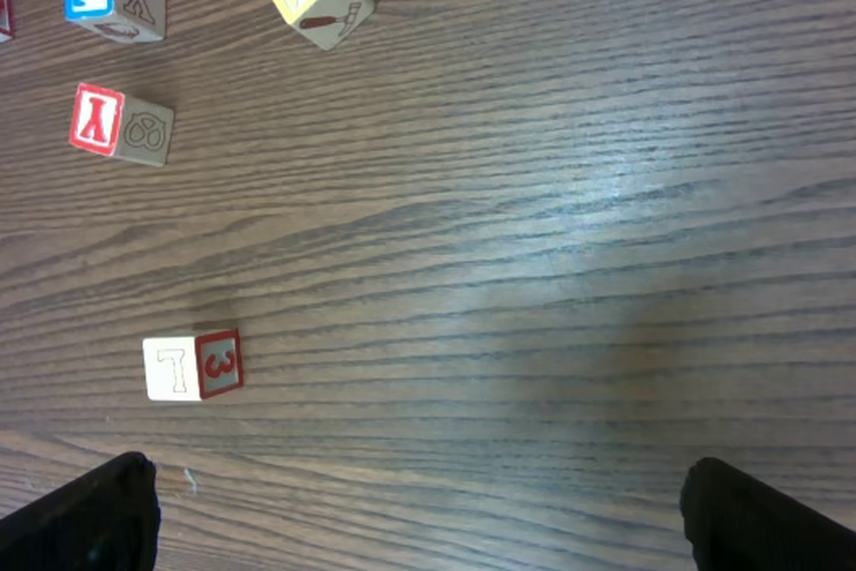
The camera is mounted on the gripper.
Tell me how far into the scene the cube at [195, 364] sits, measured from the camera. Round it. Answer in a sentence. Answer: Seen from the camera, the cube at [195, 364] lies at a depth of 23 centimetres.
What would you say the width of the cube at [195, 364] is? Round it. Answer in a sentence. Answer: The cube at [195, 364] measures 3 centimetres across.
